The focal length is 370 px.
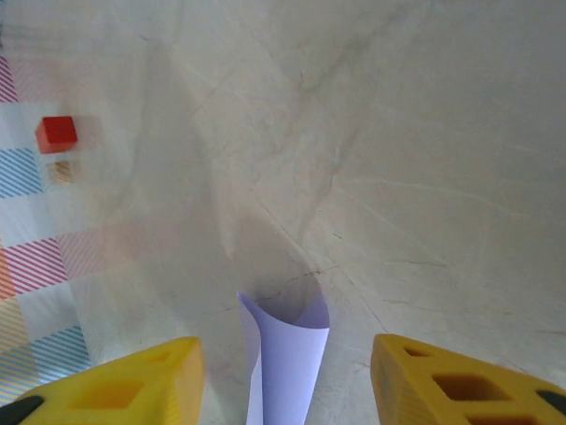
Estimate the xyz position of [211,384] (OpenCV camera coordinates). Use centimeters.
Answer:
(-5.8, 13.8, 29.0)

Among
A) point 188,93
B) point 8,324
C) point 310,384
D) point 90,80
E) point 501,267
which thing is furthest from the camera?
point 8,324

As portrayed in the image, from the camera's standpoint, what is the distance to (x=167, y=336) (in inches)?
13.31

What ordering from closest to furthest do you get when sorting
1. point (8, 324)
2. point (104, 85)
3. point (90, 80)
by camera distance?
point (104, 85) → point (90, 80) → point (8, 324)

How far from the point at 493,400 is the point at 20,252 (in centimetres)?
78.5

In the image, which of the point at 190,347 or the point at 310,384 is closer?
the point at 190,347

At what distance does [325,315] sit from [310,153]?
0.078 m

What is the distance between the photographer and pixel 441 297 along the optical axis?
5.18 inches

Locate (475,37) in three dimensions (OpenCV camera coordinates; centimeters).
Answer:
(5.6, -5.1, 10.8)

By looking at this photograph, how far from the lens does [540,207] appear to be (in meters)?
0.104

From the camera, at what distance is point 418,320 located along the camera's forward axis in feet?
0.460

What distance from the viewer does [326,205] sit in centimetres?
16.3

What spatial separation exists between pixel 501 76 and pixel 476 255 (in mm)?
55

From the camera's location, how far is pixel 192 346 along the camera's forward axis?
0.086 metres

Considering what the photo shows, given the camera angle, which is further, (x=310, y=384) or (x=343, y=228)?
(x=310, y=384)

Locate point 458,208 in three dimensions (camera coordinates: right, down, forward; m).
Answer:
(0.058, -0.001, 0.121)

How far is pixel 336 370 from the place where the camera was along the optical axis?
0.180m

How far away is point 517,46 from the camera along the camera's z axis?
0.101m

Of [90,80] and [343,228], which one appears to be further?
[90,80]

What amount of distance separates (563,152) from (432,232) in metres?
0.045

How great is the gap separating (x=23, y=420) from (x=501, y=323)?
0.128 metres

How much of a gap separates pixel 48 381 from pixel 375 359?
0.769 m

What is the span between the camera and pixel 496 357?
12.1 cm
